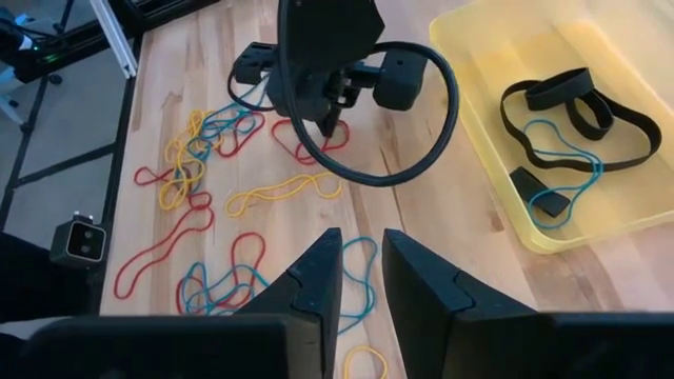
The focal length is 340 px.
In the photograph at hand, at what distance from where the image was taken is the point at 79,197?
1717 mm

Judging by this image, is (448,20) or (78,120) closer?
(448,20)

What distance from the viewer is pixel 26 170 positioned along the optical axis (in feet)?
6.392

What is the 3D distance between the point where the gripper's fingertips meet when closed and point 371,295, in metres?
0.225

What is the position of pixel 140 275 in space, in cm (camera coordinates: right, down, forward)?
(-22.9, 10.3, 40.1)

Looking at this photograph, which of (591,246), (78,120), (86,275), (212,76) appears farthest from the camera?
(78,120)

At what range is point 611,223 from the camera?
0.286 meters

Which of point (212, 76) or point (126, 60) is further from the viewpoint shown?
point (126, 60)

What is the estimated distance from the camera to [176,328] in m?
0.034

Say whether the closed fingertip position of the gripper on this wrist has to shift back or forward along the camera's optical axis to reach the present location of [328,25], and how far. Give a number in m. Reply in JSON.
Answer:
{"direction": "forward", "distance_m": 0.112}

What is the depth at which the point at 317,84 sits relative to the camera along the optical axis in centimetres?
29.4

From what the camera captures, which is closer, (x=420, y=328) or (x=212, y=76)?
(x=420, y=328)

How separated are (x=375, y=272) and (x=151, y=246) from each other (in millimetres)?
276

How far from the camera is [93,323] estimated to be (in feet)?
0.115

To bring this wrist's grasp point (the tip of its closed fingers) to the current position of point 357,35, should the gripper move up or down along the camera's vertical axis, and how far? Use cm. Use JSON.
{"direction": "up", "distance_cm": 11.9}

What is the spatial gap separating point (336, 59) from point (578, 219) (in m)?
0.246

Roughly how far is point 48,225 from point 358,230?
6.496 feet

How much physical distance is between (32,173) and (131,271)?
2.119 meters

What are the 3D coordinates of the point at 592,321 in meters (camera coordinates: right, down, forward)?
(0.027, 0.014, 0.036)

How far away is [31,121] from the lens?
2154 millimetres

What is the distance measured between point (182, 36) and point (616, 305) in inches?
26.84

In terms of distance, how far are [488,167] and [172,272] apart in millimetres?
358

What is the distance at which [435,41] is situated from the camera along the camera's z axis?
362 mm

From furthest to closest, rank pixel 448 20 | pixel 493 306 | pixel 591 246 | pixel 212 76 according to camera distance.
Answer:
pixel 212 76 → pixel 448 20 → pixel 591 246 → pixel 493 306

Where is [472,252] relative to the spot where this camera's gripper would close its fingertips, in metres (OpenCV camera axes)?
(0.113, 0.040, 0.200)

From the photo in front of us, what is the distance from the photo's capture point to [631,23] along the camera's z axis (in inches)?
13.16

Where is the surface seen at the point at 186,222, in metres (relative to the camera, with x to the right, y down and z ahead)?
(-0.180, 0.042, 0.415)
